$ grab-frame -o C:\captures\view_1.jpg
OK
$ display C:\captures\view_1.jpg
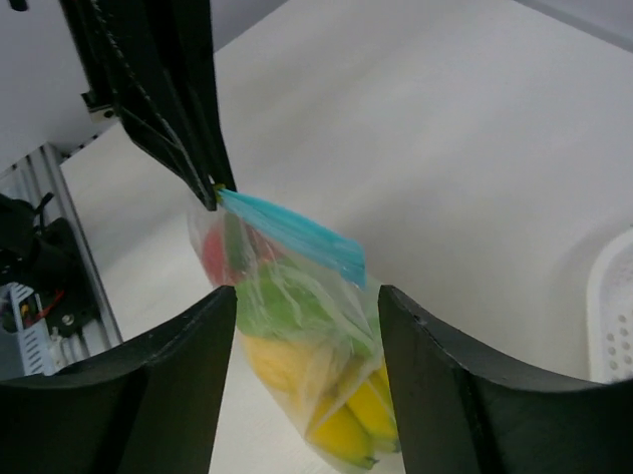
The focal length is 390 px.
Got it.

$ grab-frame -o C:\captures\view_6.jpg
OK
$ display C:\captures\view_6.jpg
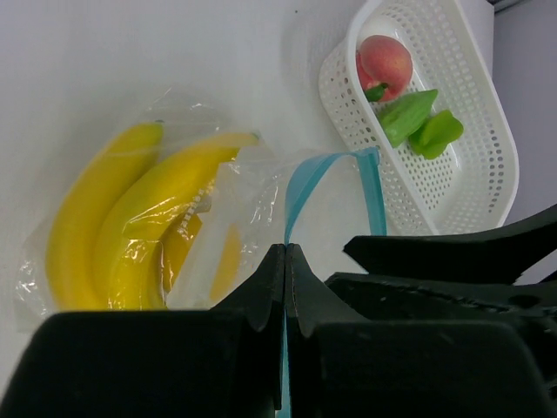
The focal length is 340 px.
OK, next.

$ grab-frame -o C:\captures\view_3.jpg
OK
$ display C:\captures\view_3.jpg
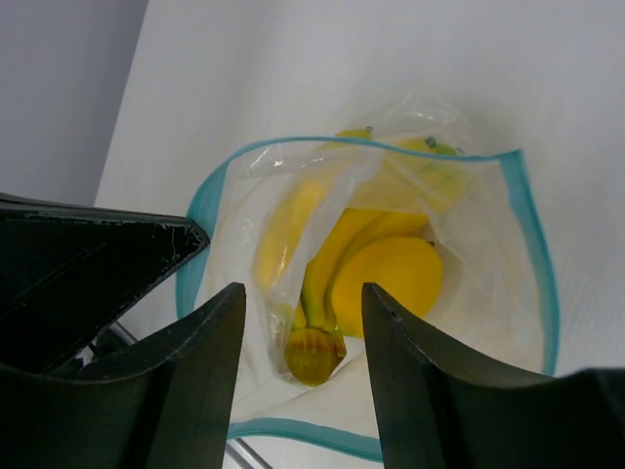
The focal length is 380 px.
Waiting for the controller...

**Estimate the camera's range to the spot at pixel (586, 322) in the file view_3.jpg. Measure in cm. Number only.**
24.9

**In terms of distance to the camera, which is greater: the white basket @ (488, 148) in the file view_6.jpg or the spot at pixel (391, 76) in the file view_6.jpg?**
white basket @ (488, 148) in the file view_6.jpg

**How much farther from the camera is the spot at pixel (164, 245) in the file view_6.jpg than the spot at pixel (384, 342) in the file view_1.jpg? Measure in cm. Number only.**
11.2

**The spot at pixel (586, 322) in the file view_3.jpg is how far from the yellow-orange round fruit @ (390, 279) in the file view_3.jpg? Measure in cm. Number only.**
13.1

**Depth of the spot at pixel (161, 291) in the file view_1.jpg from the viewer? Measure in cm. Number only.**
50.4

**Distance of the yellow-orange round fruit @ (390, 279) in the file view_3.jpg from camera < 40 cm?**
yes

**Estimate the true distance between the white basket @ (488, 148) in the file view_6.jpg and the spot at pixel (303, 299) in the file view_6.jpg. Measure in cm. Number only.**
55.9

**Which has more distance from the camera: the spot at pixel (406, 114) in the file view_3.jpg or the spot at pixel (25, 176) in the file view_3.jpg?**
spot at pixel (25, 176) in the file view_3.jpg

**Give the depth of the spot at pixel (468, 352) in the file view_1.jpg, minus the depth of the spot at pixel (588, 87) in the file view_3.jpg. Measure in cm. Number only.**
-17.2

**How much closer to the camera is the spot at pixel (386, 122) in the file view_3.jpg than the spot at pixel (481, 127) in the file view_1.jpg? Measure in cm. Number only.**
14.0

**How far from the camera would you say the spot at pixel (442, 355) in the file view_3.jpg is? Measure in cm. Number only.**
8.0

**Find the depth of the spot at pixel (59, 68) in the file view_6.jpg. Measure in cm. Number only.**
27.7

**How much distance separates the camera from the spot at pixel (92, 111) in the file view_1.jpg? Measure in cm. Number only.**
23.7

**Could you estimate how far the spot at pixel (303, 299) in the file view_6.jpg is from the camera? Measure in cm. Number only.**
8.8

